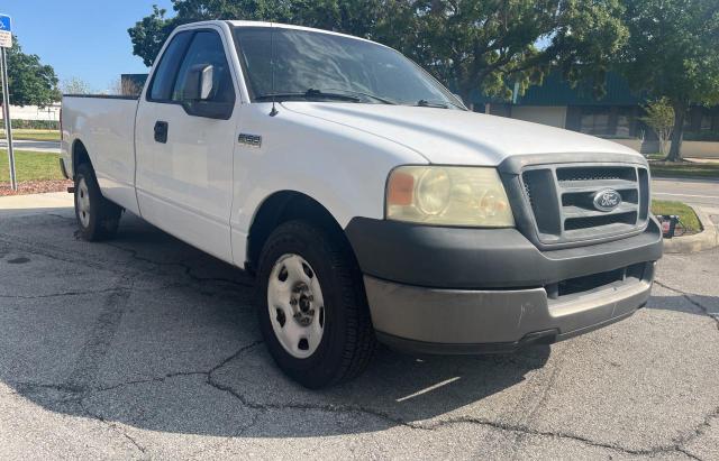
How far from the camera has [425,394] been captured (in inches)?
123

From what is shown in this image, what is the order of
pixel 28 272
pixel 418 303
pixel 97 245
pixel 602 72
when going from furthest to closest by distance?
pixel 602 72 → pixel 97 245 → pixel 28 272 → pixel 418 303

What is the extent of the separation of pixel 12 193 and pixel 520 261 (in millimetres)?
9322

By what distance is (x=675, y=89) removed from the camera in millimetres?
26266

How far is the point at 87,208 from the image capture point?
620 cm

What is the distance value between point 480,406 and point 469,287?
0.86 metres

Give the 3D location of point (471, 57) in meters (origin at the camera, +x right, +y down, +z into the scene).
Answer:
(4.76, -7.37, 25.52)

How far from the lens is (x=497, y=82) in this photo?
97.3 feet

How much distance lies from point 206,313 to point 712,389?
3181mm

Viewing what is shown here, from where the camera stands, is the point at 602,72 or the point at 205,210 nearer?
the point at 205,210

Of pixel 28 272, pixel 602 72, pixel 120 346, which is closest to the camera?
pixel 120 346

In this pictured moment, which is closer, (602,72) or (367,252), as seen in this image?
(367,252)

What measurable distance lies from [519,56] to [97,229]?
2463cm

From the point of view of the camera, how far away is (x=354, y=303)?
2.73 meters

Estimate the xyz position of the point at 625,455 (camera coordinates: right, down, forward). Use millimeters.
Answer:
(1155, 982, 2604)

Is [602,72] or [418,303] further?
[602,72]

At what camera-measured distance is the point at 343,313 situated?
2.74 meters

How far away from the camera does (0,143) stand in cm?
2666

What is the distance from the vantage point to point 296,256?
302cm

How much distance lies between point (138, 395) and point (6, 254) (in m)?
3.58

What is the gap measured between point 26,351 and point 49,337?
0.23 metres

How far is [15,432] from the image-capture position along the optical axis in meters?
2.63

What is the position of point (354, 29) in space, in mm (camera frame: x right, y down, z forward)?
(-231, -9199, 27391)
